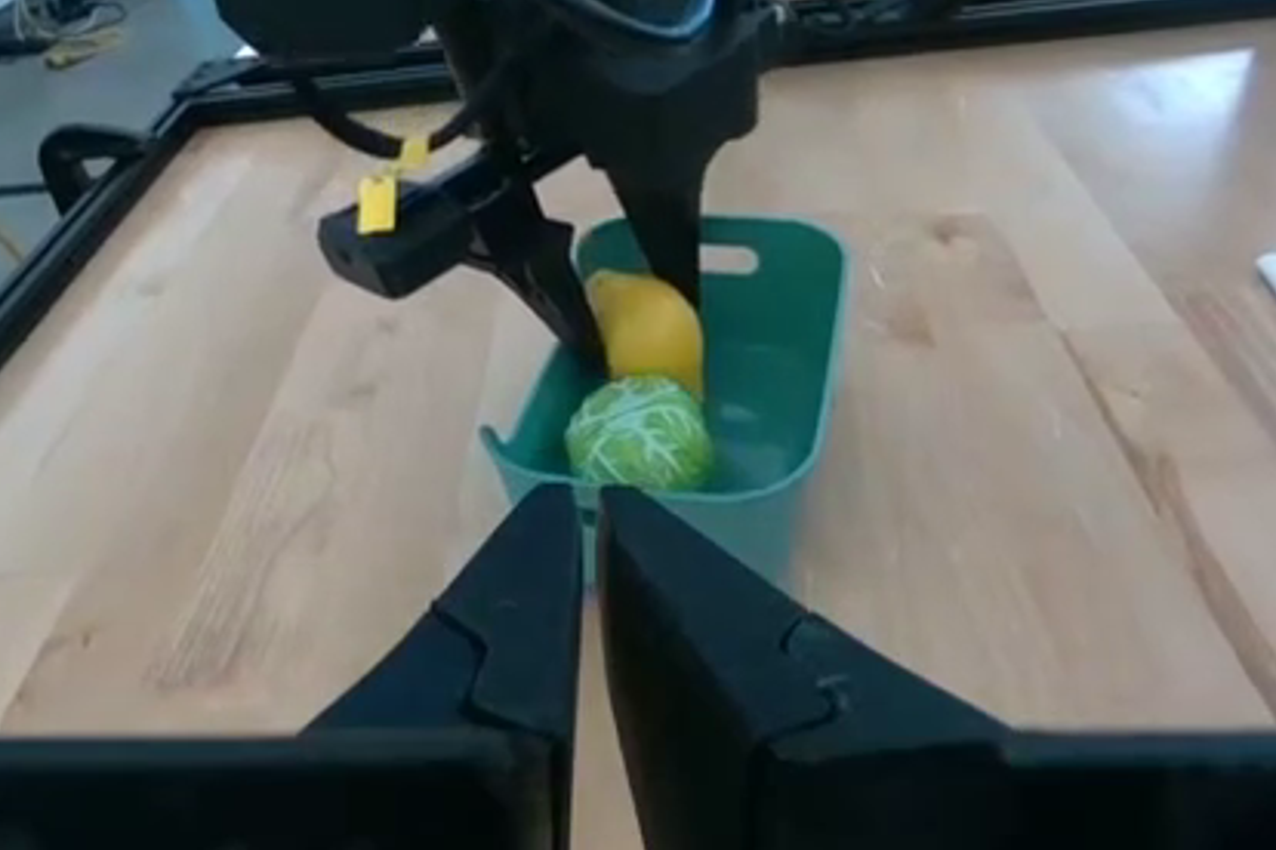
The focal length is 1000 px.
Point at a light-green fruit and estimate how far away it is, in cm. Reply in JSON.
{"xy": [639, 441], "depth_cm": 32.5}
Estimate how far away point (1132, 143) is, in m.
0.50
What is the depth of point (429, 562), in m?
0.35
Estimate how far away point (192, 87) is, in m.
0.73
